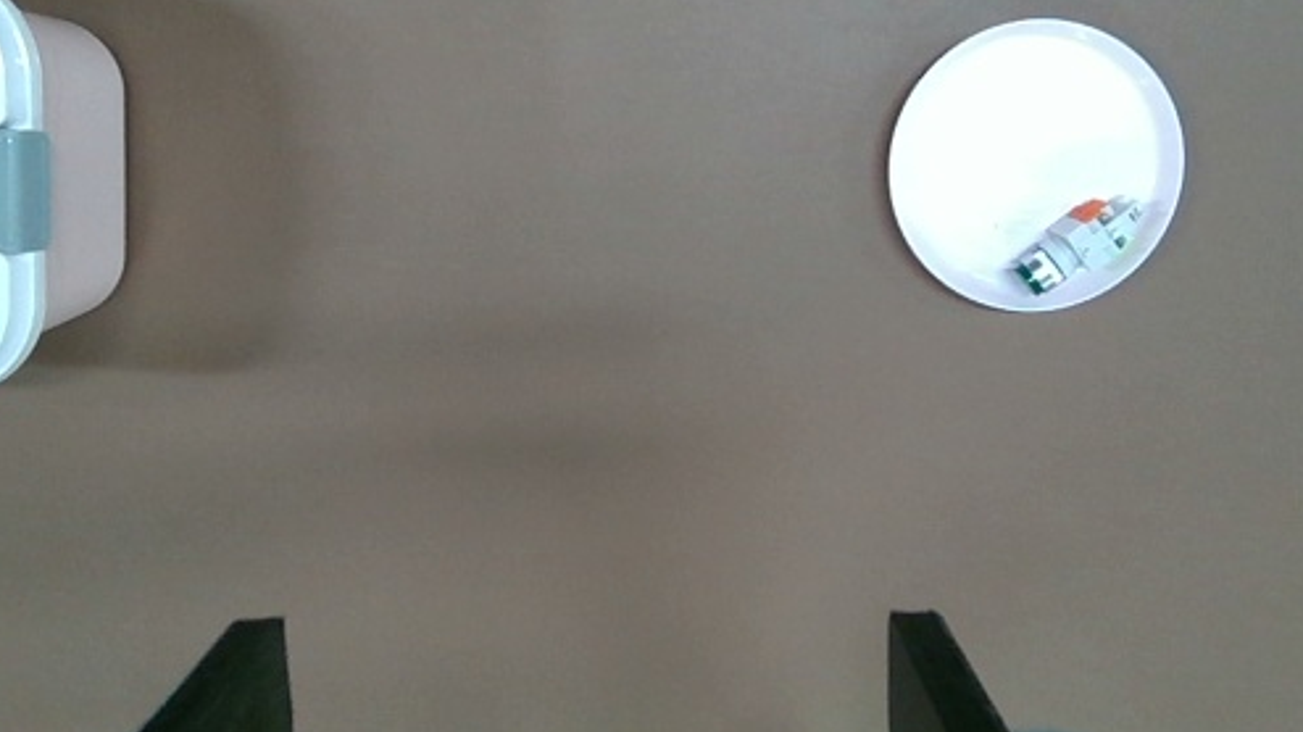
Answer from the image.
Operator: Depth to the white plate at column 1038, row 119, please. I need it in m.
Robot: 0.65 m
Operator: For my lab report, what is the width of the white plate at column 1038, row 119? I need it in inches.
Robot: 7 in
